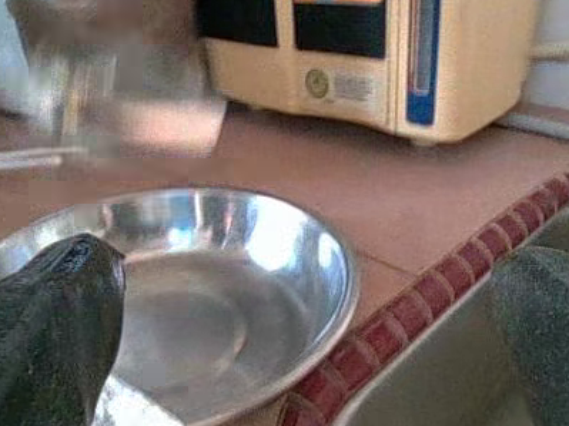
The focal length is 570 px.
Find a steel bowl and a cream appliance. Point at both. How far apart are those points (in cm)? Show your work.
Steel bowl: at (243, 292), depth ≈ 25.6 cm
Cream appliance: at (382, 17), depth ≈ 32.6 cm
Gap across the image ≈ 16.9 cm
Depth gap = 32.6 − 25.6 = 7.0 cm
Straight-line distance = √(gap across the image² + depth gap²) = √(16.9² + 7.0²) = 18.3 cm
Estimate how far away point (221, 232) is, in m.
0.277
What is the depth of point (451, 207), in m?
0.313
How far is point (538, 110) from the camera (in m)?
0.427
